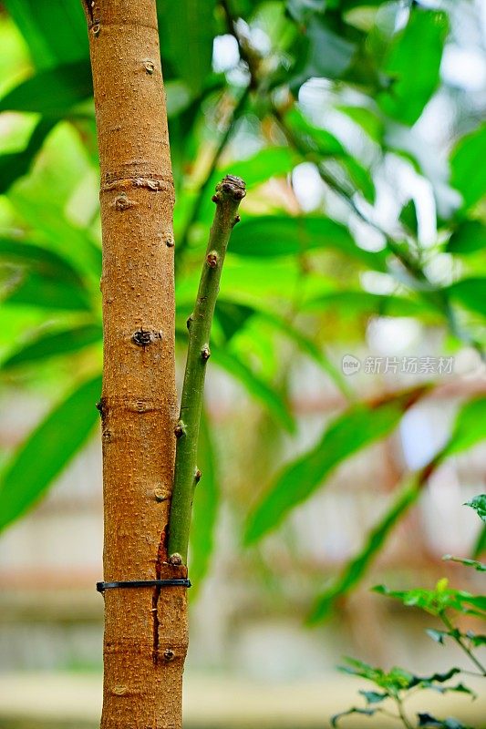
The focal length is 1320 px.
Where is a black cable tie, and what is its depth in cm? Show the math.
Pixel: (143, 583)
Opposite edges: (96, 586), (190, 581)
Apparent size = √((190 − 96)² + (586 − 581)²) = 94 px
Physical size ≈ 5.0 cm
Depth = focal length × physical size ÷ apparent size = 1320 × 5.0 ÷ 94 = 70.2 cm
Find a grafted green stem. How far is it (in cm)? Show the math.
Pixel: (198, 366)
Opposite edges: (170, 560), (228, 175)
Apparent size = √((228 − 170)² + (560 − 175)²) = 389 px
Physical size ≈ 20.7 cm
Depth = focal length × physical size ÷ apparent size = 1320 × 20.7 ÷ 389 = 70.2 cm
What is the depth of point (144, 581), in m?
0.689
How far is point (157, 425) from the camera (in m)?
0.709
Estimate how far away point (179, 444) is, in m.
0.702
